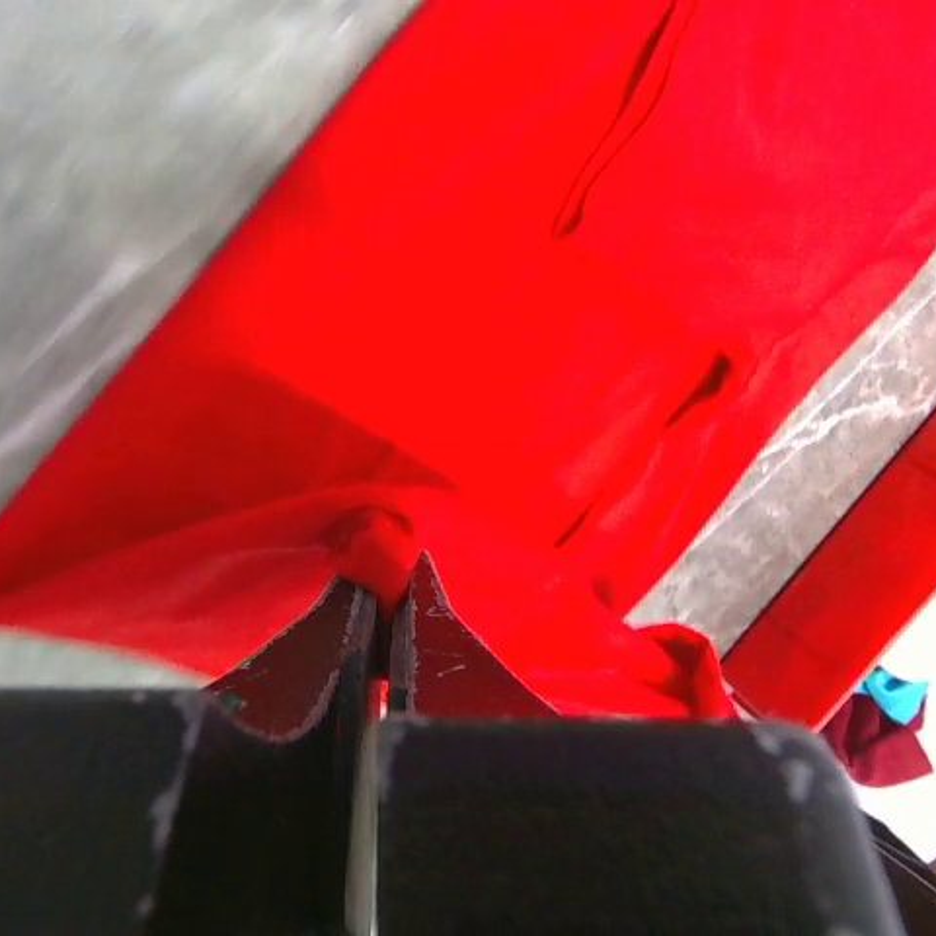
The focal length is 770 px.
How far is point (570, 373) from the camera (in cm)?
26.0
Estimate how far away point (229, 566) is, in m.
0.189
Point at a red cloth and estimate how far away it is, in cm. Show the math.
Pixel: (878, 749)
Opposite edges: (871, 697), (879, 786)
Size in the image = √((879 − 871)² + (786 − 697)²) = 89 px
Physical size ≈ 7.8 cm
Depth = focal length × physical size ÷ size in the image = 770 × 7.8 ÷ 89 = 67.5 cm
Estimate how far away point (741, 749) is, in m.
0.032
